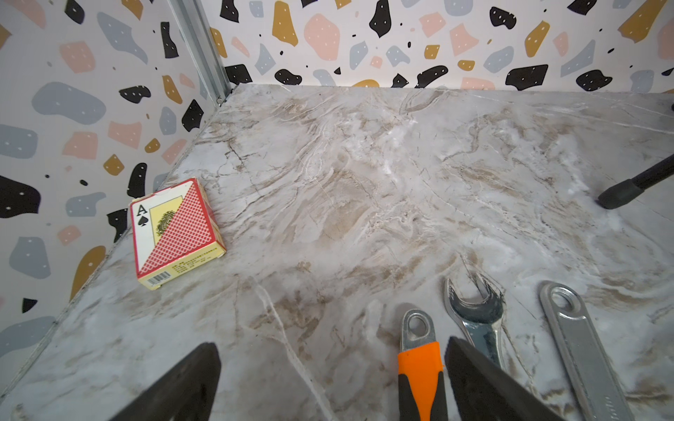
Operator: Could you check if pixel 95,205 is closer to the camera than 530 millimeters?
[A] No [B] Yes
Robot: B
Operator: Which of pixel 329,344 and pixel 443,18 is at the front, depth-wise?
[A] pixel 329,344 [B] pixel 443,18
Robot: A
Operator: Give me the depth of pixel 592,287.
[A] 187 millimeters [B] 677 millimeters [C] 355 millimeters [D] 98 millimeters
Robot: A
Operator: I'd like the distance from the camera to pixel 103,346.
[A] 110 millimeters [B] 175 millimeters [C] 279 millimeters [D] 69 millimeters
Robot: B
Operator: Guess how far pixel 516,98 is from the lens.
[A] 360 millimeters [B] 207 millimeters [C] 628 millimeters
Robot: A
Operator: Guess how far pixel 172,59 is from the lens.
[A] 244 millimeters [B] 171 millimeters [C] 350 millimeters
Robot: C
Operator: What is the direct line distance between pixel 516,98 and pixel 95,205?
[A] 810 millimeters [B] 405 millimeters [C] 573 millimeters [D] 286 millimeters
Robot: C
